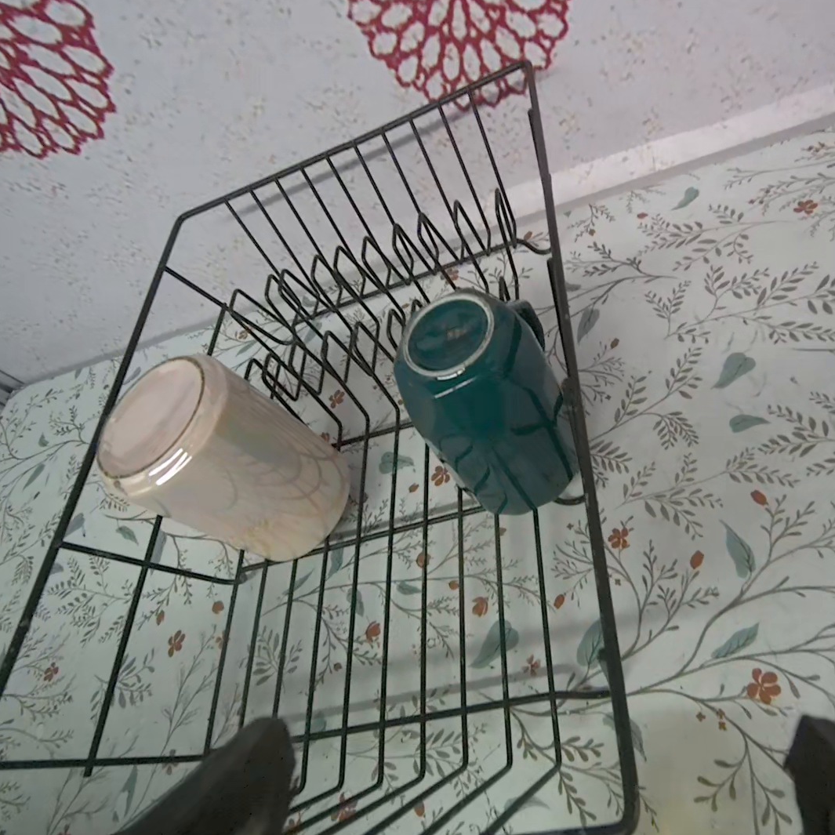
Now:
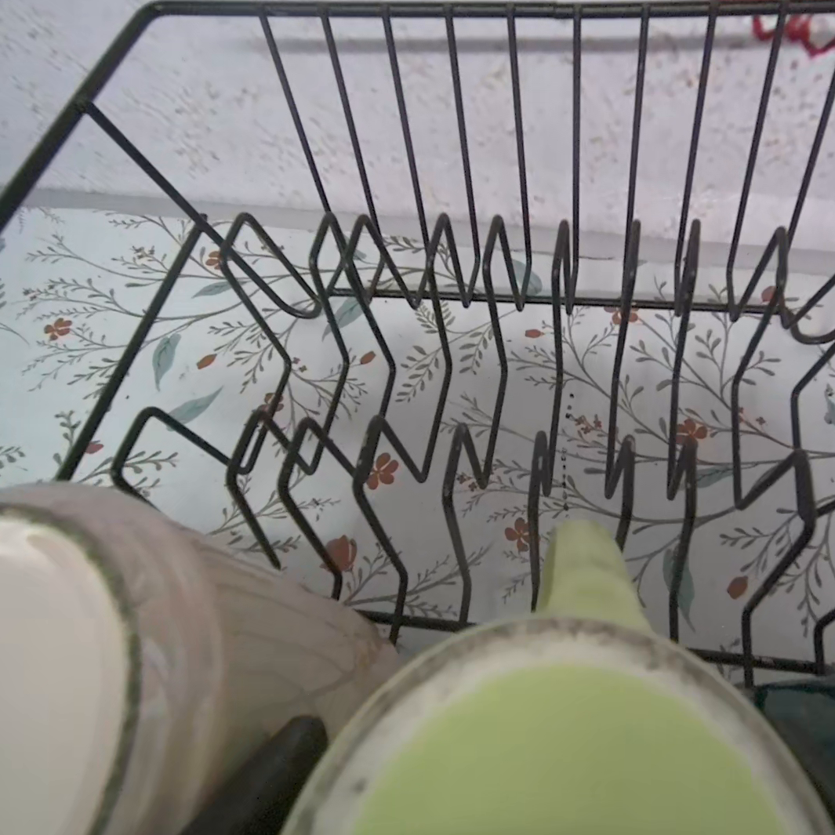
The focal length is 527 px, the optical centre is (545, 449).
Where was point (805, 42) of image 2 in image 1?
[486, 102]
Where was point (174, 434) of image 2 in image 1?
hidden
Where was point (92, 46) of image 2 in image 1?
[160, 248]
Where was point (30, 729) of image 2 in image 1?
[182, 393]
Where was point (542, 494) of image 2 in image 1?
hidden
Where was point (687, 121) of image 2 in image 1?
[450, 164]
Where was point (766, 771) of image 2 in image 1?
moved
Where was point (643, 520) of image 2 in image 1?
hidden
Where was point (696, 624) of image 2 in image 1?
hidden
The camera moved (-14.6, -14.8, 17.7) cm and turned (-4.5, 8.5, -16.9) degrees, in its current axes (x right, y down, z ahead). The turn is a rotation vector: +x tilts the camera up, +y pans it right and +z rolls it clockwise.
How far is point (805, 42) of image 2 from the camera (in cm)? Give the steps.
Same point in image 1: (486, 102)
Lens distortion: small, but non-square pixels can throw off triangulation
Depth: about 24.0 cm
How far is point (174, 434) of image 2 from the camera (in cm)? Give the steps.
Same point in image 1: hidden, so can't triangulate
Depth: about 26.2 cm
